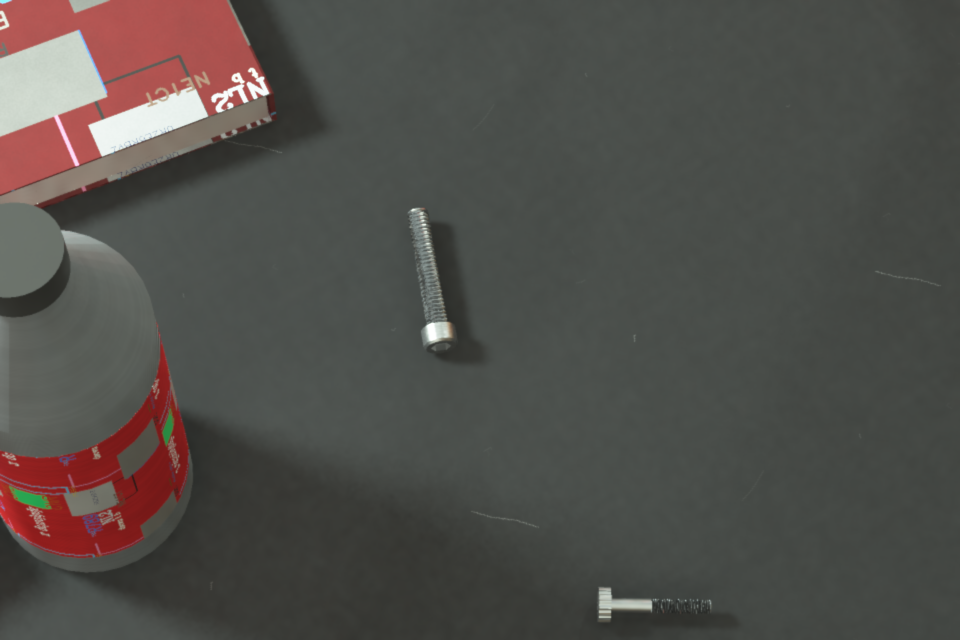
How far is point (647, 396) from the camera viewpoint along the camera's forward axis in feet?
2.753

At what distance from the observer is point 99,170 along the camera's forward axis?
86.6 cm

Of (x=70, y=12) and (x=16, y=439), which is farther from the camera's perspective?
(x=70, y=12)

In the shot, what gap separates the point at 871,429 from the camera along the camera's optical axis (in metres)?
0.835

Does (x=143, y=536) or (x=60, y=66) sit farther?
(x=60, y=66)

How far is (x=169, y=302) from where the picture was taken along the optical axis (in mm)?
852

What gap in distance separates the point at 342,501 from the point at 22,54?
208 millimetres

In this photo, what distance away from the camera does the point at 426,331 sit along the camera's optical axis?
32.96 inches

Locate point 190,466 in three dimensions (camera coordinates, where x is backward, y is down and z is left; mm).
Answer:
(-816, 51, 100)

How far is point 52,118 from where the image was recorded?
860 millimetres

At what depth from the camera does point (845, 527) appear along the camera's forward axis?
2.688 feet

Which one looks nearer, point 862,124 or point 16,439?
point 16,439

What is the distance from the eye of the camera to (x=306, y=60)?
0.896 meters

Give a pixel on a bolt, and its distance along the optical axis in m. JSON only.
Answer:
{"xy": [645, 605], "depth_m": 0.797}

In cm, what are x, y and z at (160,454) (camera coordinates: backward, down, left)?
(-76.0, 4.3, 10.3)

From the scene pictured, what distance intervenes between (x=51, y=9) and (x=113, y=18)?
24 millimetres

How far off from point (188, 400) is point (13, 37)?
0.156 m

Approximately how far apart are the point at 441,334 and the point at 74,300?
18.5 cm
